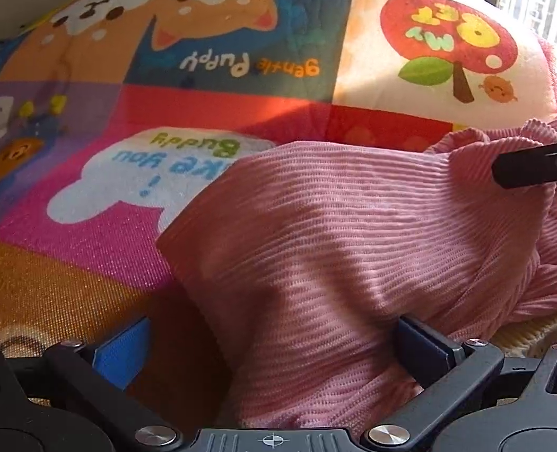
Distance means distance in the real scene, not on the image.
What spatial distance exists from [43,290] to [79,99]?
0.732 ft

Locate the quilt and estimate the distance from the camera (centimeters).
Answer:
[217, 33], 32.7 centimeters

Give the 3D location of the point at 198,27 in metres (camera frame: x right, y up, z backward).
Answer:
(-0.074, 0.186, -0.332)

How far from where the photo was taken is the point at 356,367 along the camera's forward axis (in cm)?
13.0

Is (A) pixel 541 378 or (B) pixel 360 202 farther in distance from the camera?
(B) pixel 360 202

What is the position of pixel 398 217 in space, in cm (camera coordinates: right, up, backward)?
(4.6, 0.3, -14.8)

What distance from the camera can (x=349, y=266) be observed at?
0.132 metres

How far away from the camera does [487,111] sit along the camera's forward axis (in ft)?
0.885

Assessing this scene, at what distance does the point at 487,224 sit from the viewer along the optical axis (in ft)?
0.504

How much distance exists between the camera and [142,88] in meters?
0.322

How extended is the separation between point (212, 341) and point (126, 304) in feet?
0.154

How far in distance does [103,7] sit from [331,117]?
0.294m

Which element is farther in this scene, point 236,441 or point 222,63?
point 222,63

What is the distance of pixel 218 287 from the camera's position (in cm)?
13.5

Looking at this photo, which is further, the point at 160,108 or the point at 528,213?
the point at 160,108

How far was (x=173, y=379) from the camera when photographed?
157 millimetres

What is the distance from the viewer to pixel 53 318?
0.169m

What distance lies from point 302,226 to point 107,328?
10.6 centimetres
